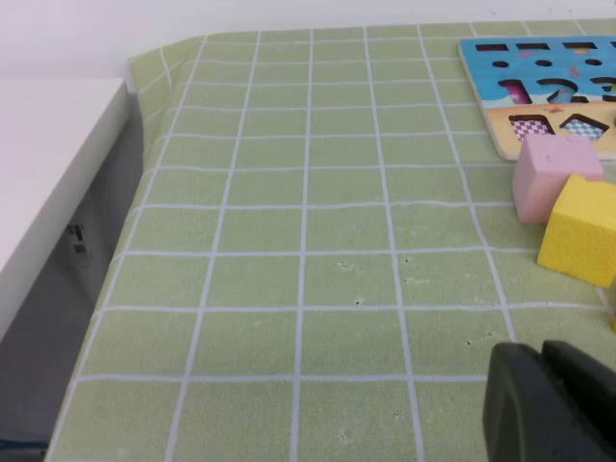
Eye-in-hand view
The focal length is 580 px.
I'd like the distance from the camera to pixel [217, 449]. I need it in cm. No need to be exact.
It's about 23 centimeters away.

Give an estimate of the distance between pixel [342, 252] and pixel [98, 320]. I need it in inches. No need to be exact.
Approximately 5 inches.

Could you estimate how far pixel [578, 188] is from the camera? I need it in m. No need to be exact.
Close to 0.30 meters.

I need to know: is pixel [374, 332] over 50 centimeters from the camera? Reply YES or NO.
NO

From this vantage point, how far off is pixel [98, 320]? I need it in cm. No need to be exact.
Roughly 29 centimeters from the viewpoint.

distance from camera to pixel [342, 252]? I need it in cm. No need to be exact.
I'd say 32 centimeters.

